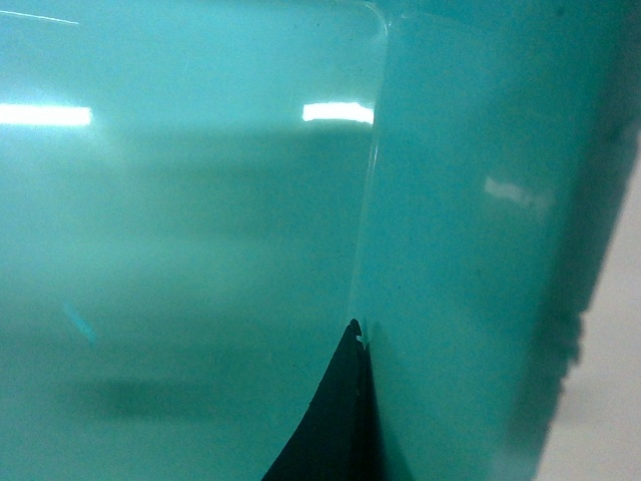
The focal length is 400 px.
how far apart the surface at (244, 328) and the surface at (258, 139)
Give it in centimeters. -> ~6.4 cm.
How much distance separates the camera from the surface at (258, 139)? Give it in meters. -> ~0.123 m.
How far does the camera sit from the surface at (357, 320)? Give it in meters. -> ~0.118 m.
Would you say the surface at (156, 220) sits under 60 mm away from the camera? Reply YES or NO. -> NO.
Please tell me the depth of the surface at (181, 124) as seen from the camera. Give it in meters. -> ~0.119 m.
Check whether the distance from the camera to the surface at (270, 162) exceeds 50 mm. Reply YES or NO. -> YES.
